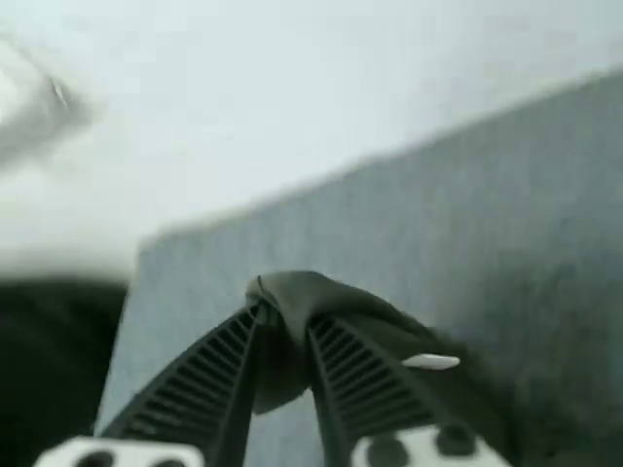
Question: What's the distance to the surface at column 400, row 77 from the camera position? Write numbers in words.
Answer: eighteen inches

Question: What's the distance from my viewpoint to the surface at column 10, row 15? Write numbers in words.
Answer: fifteen inches

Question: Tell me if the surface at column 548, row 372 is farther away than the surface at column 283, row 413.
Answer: no

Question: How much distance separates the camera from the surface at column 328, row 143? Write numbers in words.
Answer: twenty-one inches

